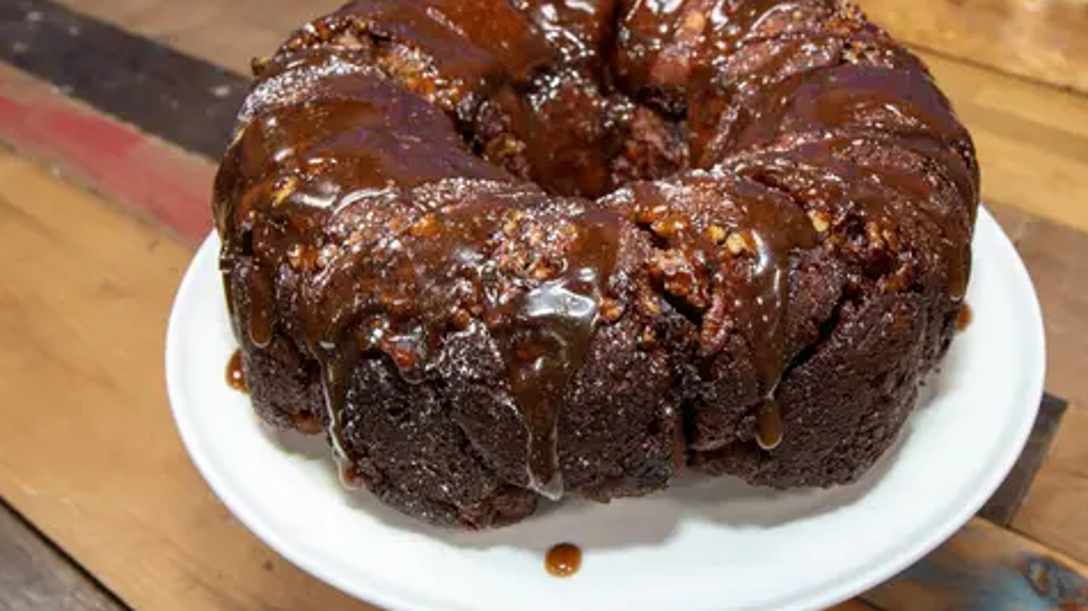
**Question:** Give an estimate of the distance between the white cake stand seen at (647, 541) and the chocolate bundt cake seen at (592, 234). No need to be exact. Don't use digits.
**Answer:** Four inches

**Question:** What's the range from the camera to the chocolate bundt cake? No need to be exact. Don't use digits.
**Answer:** Nineteen inches

**Question:** How far is the white cake stand from me, looking through this camera? No need to be exact. Don't use digits.
**Answer:** Twenty inches

